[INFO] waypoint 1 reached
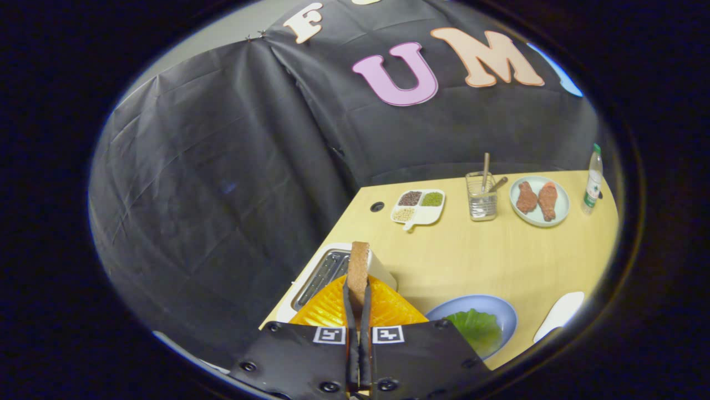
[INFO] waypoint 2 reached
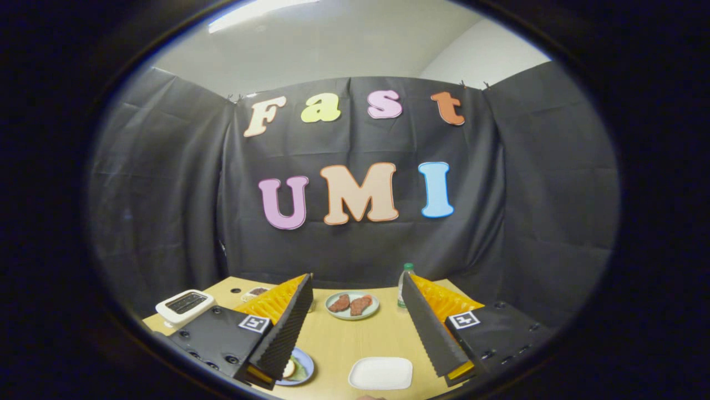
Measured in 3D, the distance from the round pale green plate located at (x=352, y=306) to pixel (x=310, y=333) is two hundred eleven millimetres.
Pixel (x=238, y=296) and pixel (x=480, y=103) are one thousand eight hundred forty-five millimetres apart.
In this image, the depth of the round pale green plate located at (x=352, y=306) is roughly five hundred eighty millimetres.
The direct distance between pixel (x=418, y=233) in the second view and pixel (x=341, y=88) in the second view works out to one thousand fifty-two millimetres.
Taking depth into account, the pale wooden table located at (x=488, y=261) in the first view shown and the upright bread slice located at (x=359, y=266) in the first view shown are three hundred thirty-eight millimetres apart.
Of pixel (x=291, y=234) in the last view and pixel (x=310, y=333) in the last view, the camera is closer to pixel (x=310, y=333) in the last view.
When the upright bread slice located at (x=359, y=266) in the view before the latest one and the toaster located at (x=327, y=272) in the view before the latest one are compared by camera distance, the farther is the toaster.
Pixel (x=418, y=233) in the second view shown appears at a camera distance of eight hundred fifty-six millimetres.
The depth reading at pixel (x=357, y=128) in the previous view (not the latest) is seven hundred forty-seven millimetres.
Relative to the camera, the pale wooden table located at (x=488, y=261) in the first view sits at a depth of three hundred four millimetres.
